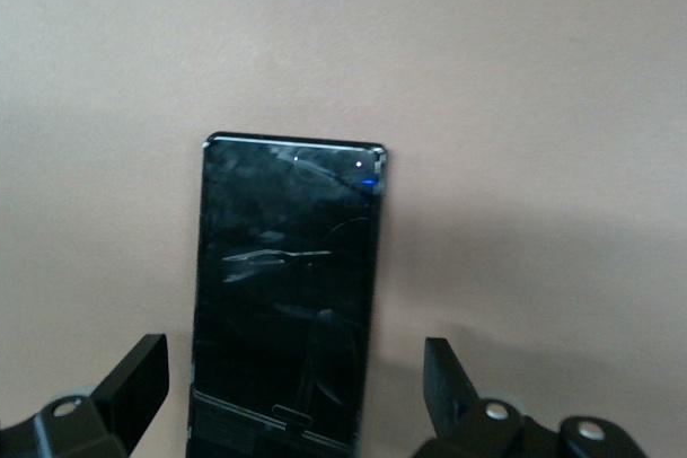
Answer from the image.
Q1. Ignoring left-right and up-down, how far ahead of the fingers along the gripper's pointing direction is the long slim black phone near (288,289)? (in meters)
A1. 0.012

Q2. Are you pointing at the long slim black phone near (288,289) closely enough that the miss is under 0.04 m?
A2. yes

